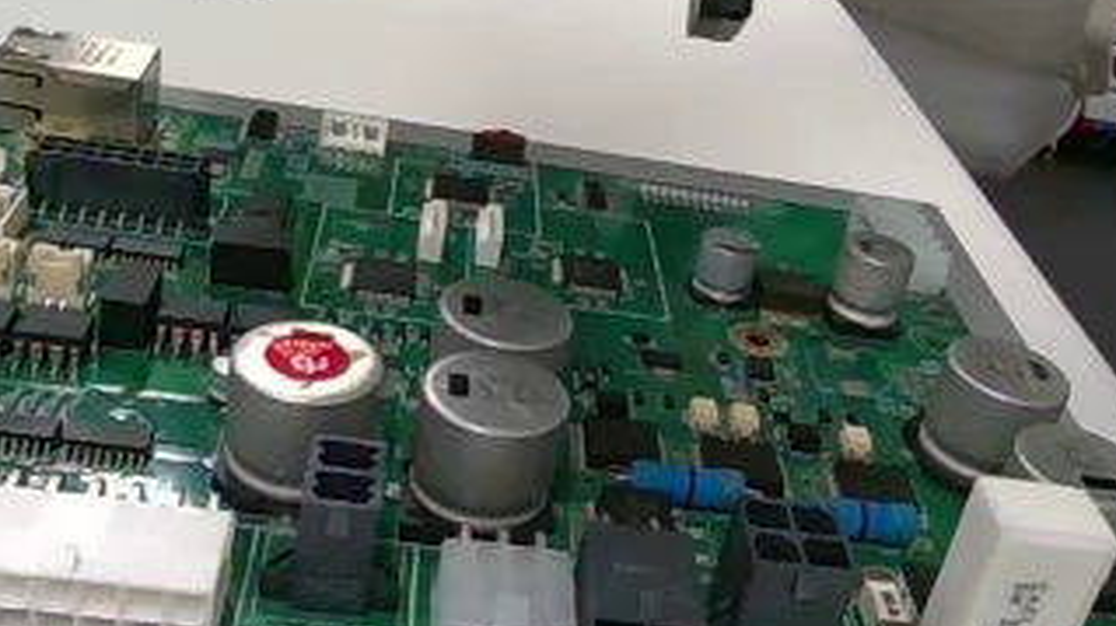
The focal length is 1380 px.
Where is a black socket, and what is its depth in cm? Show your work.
Pixel: (638, 603)
Opposite edges: (577, 610), (703, 615)
Apparent size = sqrt((703 - 577)^2 + (615 - 610)^2) = 126 px
True size: about 1.3 cm
Distance from the camera = focal length * true size / apparent size = 1380 * 1.3 / 126 = 14.2 cm
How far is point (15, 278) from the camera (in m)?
0.193
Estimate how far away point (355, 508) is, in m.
0.143
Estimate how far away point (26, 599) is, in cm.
13.5
